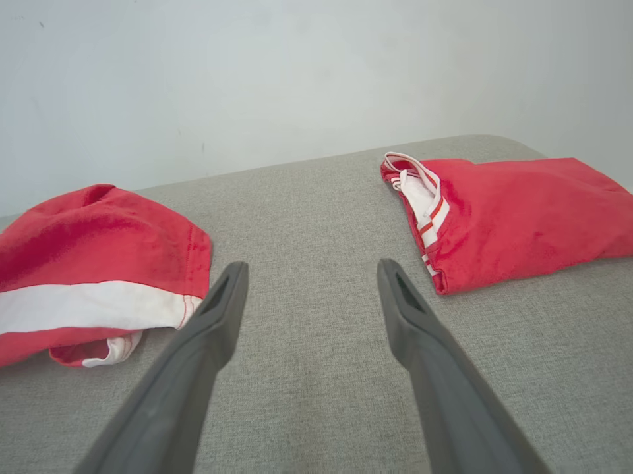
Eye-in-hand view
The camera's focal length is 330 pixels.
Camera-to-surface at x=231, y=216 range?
~34.7 cm

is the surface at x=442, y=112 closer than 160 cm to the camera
Yes

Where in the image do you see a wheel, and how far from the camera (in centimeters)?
No wheel visible

